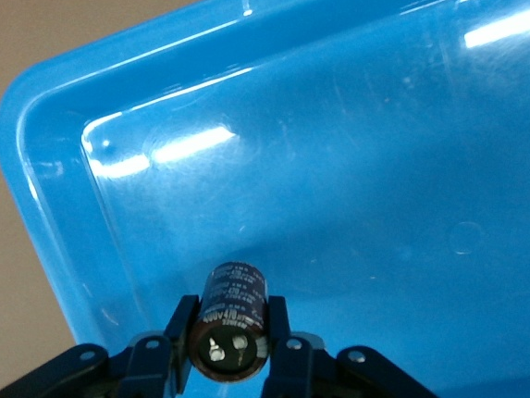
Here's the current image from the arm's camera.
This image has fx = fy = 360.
less depth (the capacitor vs the tray): the capacitor
the capacitor len: 5 cm
